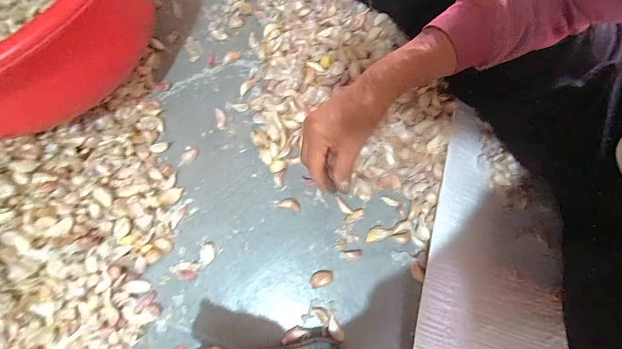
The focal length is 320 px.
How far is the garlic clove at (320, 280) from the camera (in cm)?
40.6
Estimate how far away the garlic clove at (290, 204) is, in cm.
43.2
